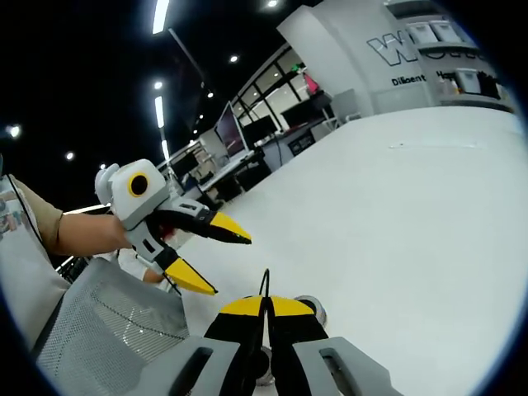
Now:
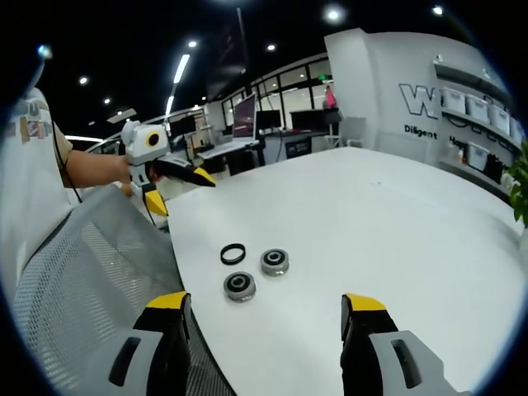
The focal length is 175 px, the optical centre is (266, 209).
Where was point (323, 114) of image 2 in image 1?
[311, 101]
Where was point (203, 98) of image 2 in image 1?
[195, 132]
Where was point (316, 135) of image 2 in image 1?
[314, 125]
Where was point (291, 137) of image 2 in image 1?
[291, 136]
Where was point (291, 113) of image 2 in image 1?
[282, 113]
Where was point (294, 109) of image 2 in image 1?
[283, 109]
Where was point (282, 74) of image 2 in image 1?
[257, 80]
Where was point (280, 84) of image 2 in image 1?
[260, 91]
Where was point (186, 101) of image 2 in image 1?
[180, 140]
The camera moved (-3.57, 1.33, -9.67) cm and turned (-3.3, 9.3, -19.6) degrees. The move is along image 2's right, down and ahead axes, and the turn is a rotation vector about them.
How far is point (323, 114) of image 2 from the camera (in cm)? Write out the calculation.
Same point in image 1: (311, 101)
Lens distortion: too large to triangulate
Estimated depth ~ 207.7 cm
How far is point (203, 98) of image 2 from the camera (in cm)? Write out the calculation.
Same point in image 1: (195, 132)
Lens distortion: too large to triangulate
Estimated depth ~ 385.1 cm
